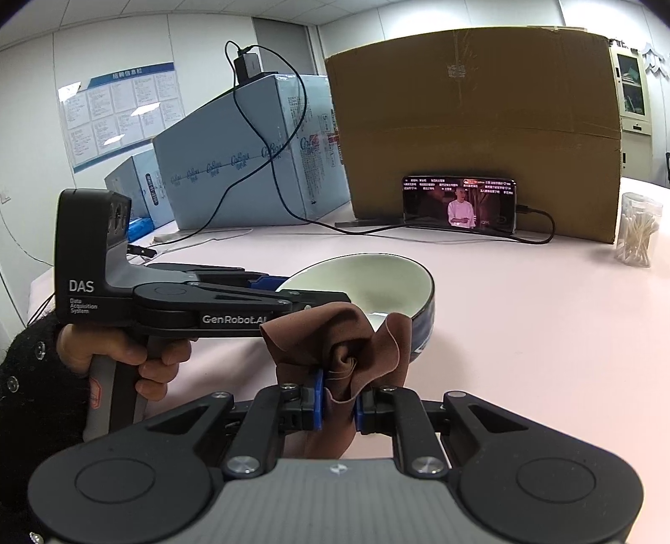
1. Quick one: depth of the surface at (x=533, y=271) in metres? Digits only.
0.287
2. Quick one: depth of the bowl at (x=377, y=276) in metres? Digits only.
0.257
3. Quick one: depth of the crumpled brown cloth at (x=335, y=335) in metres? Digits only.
0.112
